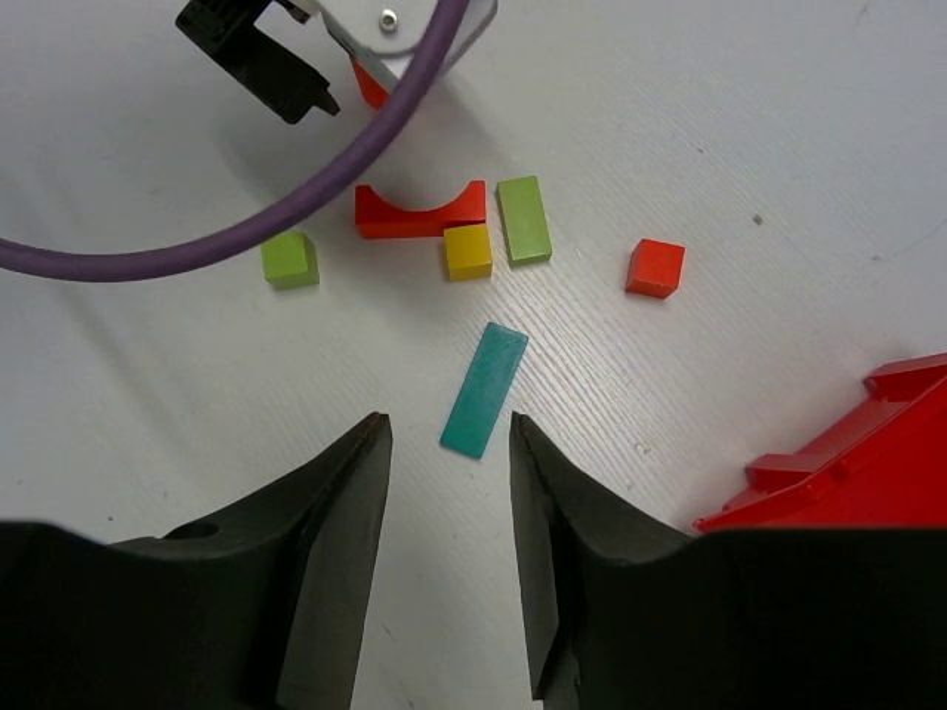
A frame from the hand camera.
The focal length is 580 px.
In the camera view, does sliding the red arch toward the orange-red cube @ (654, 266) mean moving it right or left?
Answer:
Right.
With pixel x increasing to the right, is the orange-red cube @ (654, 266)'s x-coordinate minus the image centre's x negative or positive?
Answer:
Positive.
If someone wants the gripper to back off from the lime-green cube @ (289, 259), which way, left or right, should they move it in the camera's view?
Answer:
Right.
